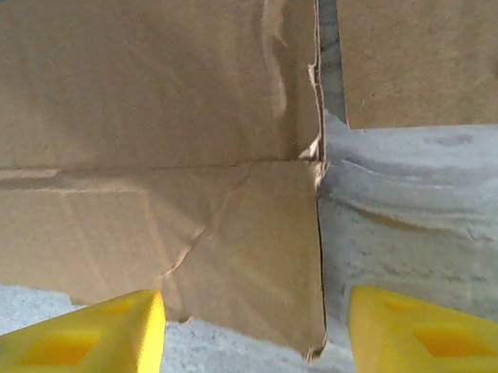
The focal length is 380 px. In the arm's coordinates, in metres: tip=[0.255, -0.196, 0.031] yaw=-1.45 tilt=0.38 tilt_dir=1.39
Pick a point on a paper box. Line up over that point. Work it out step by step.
Paper box: at (129, 109)
Spot straight below the gripper: (271, 276)
Offset right in the image ≈ -0.042 m
Offset up in the image ≈ 0.044 m
Image right, in the arm's axes = (cos(yaw), sin(yaw)) = (cos(-1.45), sin(-1.45)) = (0.121, -0.993)
Image up, in the arm's axes = (-sin(yaw), cos(yaw)) = (0.993, 0.121)
Move = offset right × image right + offset up × image up = -0.042 × (0.121, -0.993) + 0.044 × (0.993, 0.121) = (0.039, 0.047) m
Goal = tip + move = (0.255, -0.196) + (0.039, 0.047) = (0.294, -0.149) m
Length of the move = √(0.039² + 0.047²) = 0.061 m
Already lined up (within 0.02 m)? 0.061 ≥ 0.02, so no
